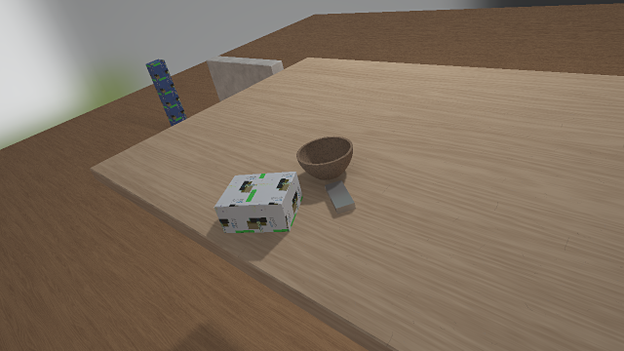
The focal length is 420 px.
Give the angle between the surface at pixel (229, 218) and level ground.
90°
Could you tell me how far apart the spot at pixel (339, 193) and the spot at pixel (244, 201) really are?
13.6 cm
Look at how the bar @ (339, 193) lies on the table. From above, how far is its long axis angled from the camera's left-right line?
77°
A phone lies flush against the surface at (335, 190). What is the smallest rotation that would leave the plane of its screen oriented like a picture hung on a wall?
90°
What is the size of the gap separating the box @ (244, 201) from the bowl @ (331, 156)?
2.9 cm
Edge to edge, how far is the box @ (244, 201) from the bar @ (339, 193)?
3.5 cm
